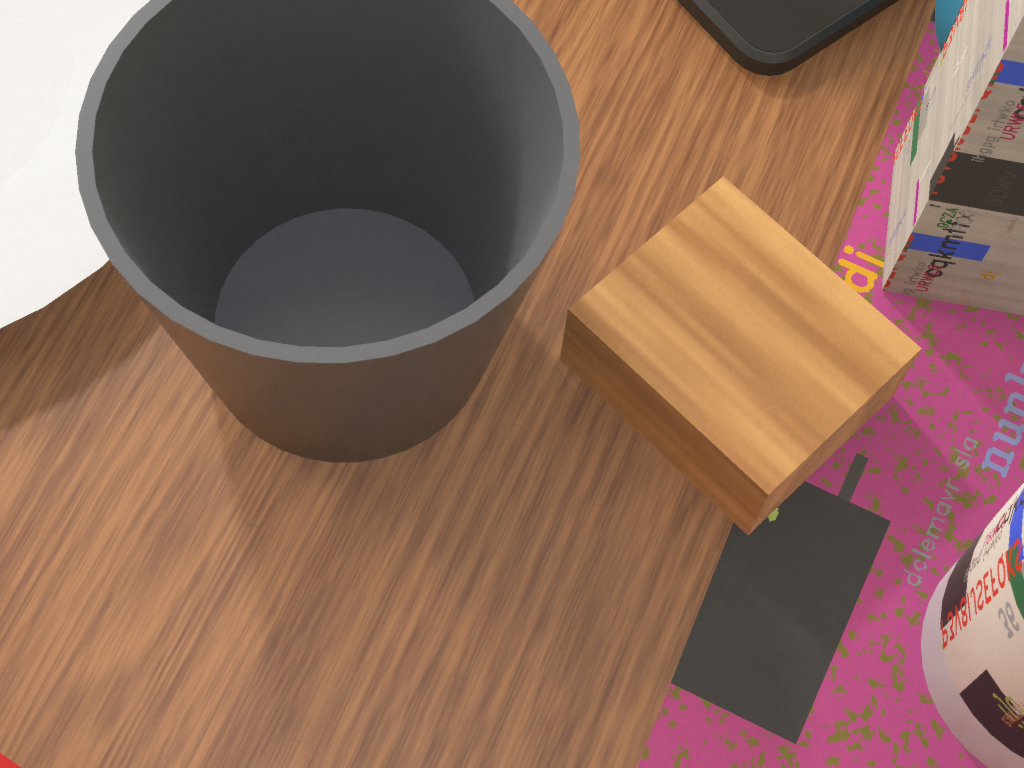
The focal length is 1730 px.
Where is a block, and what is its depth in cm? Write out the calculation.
Position in the image: (735, 353)
Edges: (633, 253), (840, 446)
Apparent size = √((840 − 633)² + (446 − 253)²) = 283 px
Actual size ≈ 5.9 cm
Depth = focal length × actual size / apparent size = 1730 × 5.9 / 283 = 36.1 cm
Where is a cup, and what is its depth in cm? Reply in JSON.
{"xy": [331, 201], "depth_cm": 38.6}
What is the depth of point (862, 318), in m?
0.360
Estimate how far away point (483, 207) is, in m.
0.362
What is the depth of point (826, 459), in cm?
37.2
